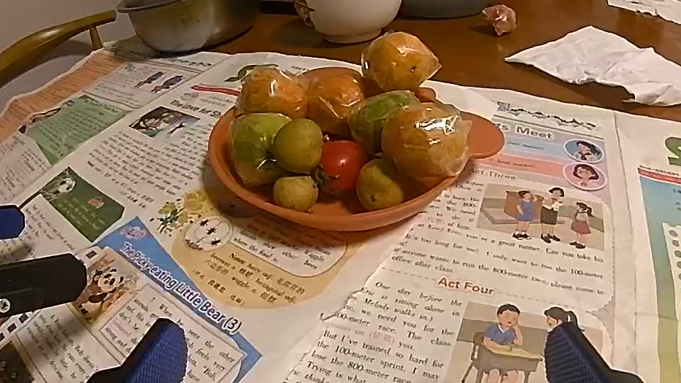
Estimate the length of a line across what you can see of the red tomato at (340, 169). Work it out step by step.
Actual size: about 3.1 cm
Endpoints: (335, 197), (347, 139)
Size in pixels = sqrt((347 - 335)^2 + (197 - 139)^2) = 59 px
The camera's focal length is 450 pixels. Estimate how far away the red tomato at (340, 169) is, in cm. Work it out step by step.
Distance = focal length * actual size / size in pixels = 450 * 3.1 / 59 = 23.6 cm
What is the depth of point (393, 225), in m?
0.226
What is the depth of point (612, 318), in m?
0.171
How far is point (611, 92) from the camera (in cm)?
33.2
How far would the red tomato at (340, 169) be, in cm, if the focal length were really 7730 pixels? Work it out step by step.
Distance = focal length * actual size / size in pixels = 7730 * 3.1 / 59 = 406.2 cm
